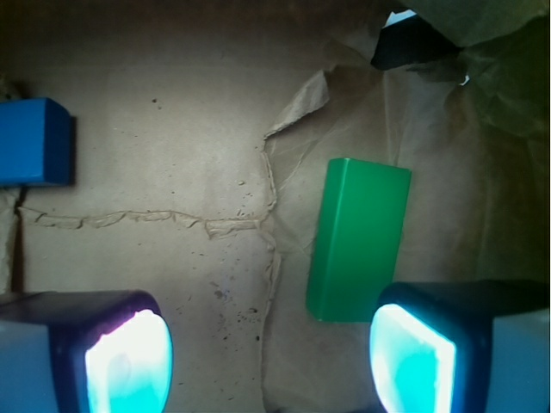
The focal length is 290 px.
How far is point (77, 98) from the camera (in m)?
0.112
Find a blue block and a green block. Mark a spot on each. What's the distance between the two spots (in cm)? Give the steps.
Blue block: pixel (35, 125), depth ≈ 9.4 cm
Green block: pixel (364, 202), depth ≈ 10.5 cm
Difference across the image ≈ 12.1 cm
Depth difference = 10.5 - 9.4 = 1.1 cm
Total distance = √(difference across the image² + depth difference²) = √(12.1² + 1.1²) = 12.1 cm
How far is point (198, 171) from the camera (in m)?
0.117
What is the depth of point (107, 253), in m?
0.111
